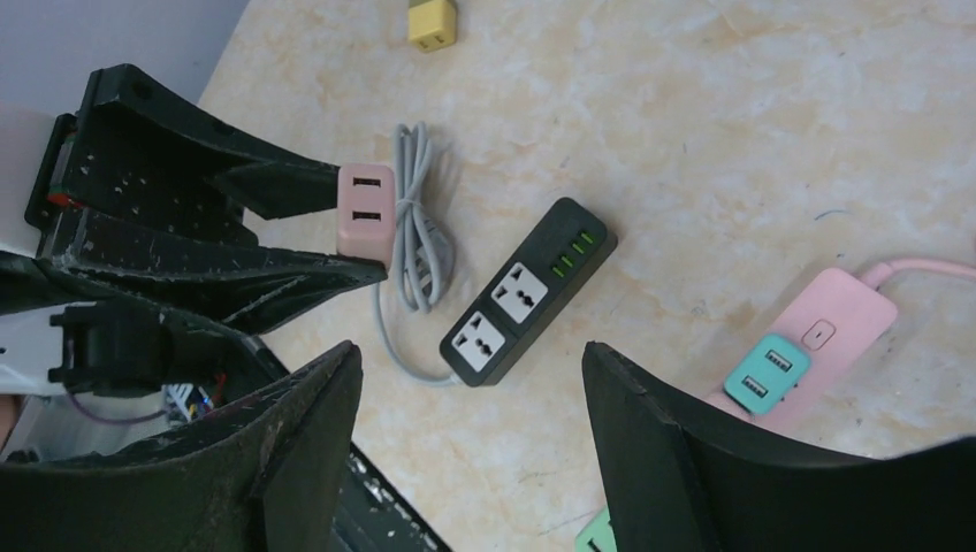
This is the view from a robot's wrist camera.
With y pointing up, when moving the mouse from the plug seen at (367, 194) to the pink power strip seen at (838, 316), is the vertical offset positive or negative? negative
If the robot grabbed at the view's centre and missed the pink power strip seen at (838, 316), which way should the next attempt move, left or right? right
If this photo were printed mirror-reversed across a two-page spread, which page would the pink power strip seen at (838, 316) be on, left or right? left
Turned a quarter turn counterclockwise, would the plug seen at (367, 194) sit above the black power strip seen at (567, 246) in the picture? no
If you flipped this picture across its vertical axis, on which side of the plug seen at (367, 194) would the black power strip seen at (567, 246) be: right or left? left
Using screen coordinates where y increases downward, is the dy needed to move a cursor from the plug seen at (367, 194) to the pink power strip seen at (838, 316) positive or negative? positive
